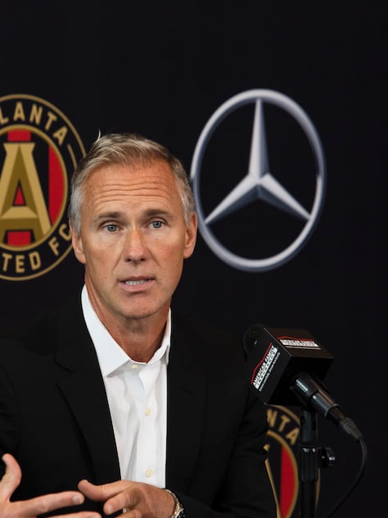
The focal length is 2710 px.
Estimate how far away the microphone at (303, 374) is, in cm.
324.2
